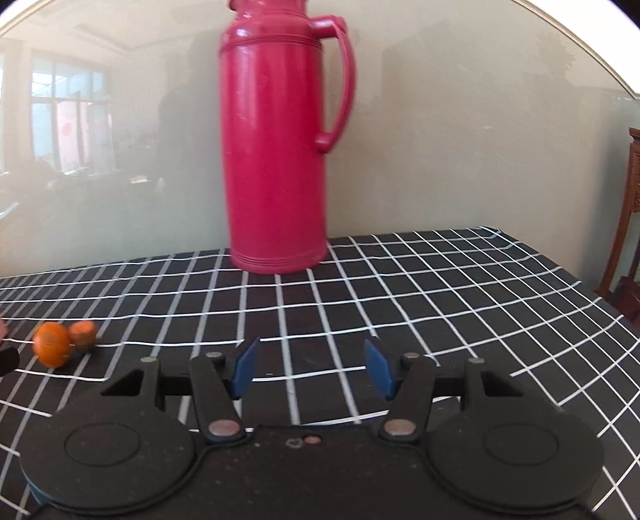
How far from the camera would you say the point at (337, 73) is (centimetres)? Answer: about 34.9 centimetres
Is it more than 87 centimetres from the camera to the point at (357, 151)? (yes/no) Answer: no
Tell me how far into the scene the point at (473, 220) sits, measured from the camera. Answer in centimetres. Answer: about 49.1 centimetres
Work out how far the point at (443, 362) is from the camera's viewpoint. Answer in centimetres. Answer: about 20.8 centimetres
